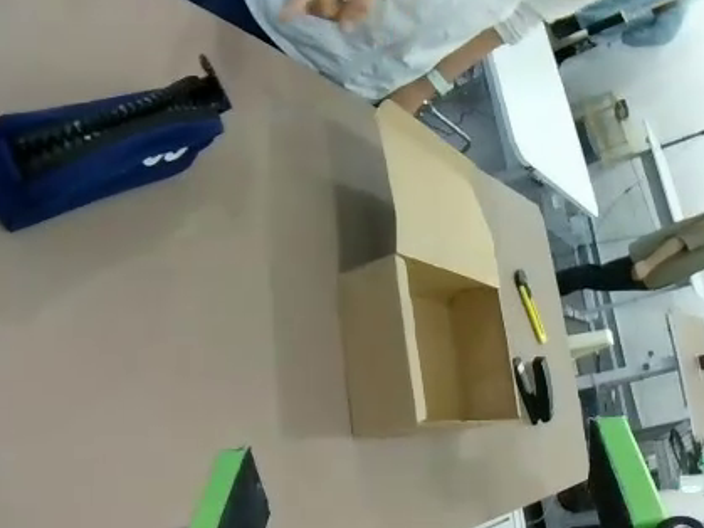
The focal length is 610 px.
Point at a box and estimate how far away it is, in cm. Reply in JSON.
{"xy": [400, 290], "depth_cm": 63.0}
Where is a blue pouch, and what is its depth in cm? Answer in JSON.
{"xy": [52, 162], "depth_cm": 33.9}
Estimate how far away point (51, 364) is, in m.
0.38
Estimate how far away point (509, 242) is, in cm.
111.3
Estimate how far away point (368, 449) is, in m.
0.65
